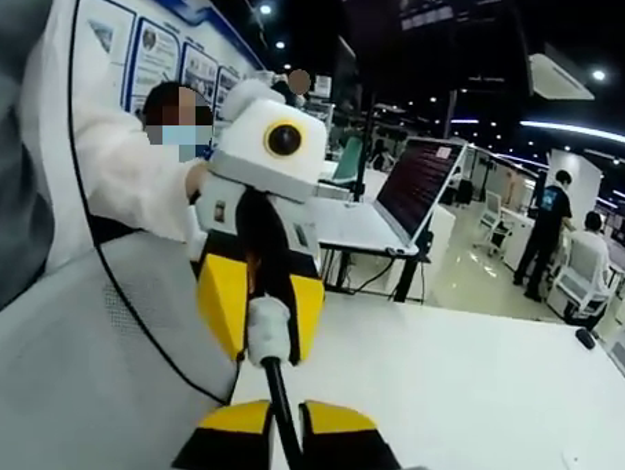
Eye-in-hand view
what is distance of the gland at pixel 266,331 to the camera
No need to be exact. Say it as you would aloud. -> twelve centimetres
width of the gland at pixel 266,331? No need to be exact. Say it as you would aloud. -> two centimetres
